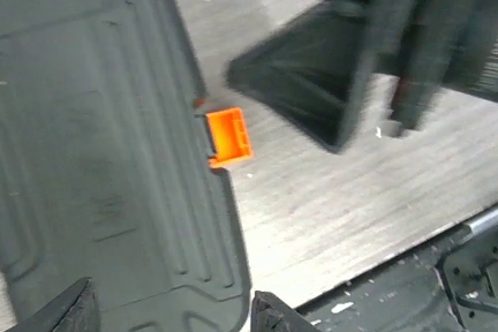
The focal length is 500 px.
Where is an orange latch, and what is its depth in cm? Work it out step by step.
Position in the image: (226, 121)
Endpoints: (222, 111), (232, 162)
Span in the image = √((232 - 222)² + (162 - 111)²) = 52 px
Real span ≈ 3.6 cm
Distance = focal length · real span / span in the image = 500 · 3.6 / 52 = 34.6 cm
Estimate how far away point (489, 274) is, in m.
0.409
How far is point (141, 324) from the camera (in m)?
0.291
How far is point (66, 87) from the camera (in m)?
0.272
